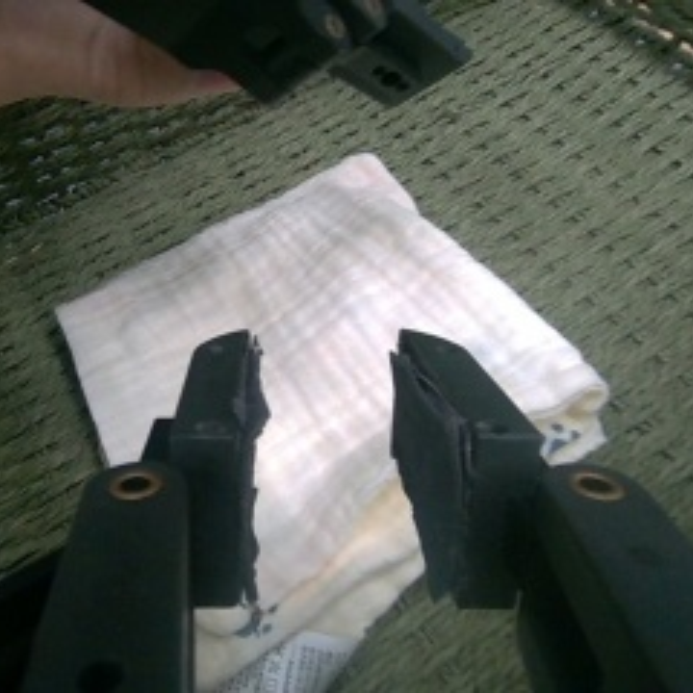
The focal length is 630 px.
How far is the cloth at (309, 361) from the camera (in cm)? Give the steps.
Physical span: about 13.7 cm
Edges: (234, 217), (421, 573)
Span in the image = sqrt((421 - 234)^2 + (573 - 217)^2) = 402 px
Distance from the camera = focal length * physical span / span in the image = 630 * 13.7 / 402 = 21.5 cm
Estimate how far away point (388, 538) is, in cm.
17.2
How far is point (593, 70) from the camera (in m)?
0.294
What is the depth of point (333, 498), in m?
0.178
